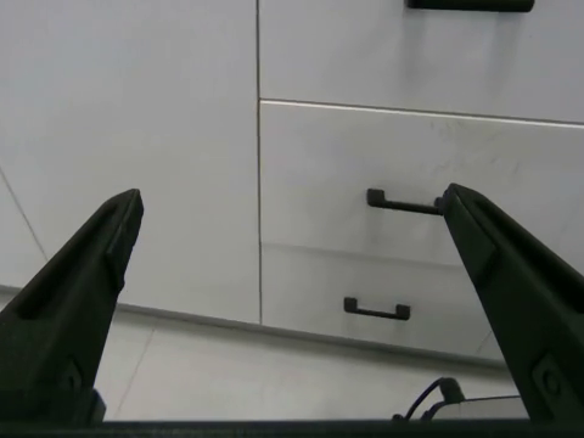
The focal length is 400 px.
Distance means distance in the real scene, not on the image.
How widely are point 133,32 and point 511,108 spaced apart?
15.46 inches

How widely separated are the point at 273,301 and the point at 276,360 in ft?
0.553

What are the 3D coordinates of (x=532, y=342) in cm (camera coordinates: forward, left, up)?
(8.9, -5.2, -2.7)

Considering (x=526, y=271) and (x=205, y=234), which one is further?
(x=205, y=234)

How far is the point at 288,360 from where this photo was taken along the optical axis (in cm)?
74.9

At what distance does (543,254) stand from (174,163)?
45.6 centimetres

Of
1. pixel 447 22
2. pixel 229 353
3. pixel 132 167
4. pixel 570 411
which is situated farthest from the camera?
pixel 229 353

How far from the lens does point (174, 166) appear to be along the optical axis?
0.496 m

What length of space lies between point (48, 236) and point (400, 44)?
57.1 centimetres

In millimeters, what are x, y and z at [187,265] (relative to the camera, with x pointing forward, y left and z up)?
(611, 163, -73)

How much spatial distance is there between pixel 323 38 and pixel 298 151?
12.6 centimetres

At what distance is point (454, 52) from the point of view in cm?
38.7

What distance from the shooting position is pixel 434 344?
2.229ft

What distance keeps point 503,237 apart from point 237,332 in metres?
0.731

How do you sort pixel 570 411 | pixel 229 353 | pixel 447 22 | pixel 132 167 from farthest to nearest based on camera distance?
pixel 229 353, pixel 132 167, pixel 447 22, pixel 570 411

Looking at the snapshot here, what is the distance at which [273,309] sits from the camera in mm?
660

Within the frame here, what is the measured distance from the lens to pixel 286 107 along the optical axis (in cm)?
43.5

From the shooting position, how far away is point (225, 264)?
0.600 meters

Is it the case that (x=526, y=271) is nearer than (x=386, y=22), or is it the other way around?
(x=526, y=271)

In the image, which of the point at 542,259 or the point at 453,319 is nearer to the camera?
the point at 542,259

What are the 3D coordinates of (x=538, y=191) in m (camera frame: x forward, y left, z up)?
(0.472, -0.280, 0.031)

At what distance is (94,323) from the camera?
88mm

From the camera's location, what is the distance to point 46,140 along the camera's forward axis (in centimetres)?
49.1
